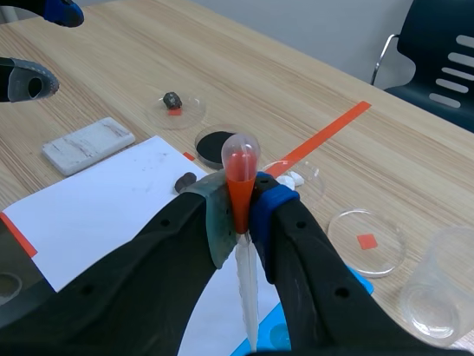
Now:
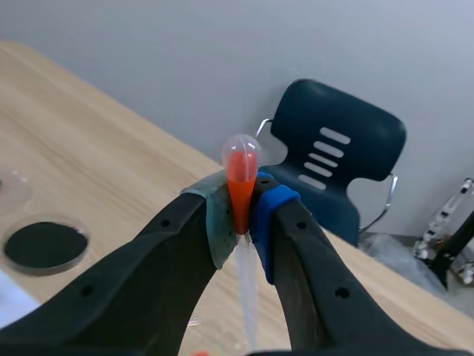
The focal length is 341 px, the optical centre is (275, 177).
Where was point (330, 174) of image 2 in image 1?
[466, 89]
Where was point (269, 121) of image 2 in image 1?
[395, 36]
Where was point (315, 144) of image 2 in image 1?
[450, 56]
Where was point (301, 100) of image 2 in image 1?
[434, 6]
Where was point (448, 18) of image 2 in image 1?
out of view
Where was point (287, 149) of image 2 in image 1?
[415, 67]
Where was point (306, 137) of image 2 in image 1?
[438, 49]
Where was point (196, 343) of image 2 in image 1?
[360, 227]
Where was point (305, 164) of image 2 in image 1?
[437, 81]
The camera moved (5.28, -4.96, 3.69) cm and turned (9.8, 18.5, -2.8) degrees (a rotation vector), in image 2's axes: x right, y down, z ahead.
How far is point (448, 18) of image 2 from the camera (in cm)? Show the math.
In image 1: out of view, so can't triangulate
Depth by eye ≈ 113.6 cm
